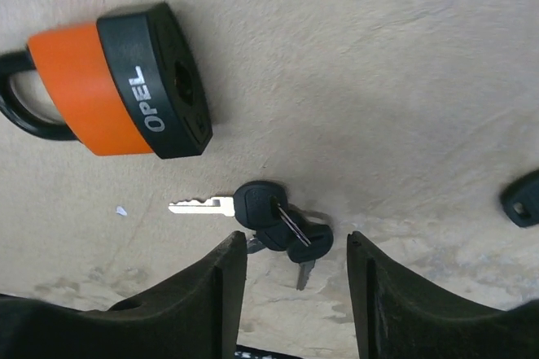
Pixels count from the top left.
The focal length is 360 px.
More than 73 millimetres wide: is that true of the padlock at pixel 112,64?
Nope.

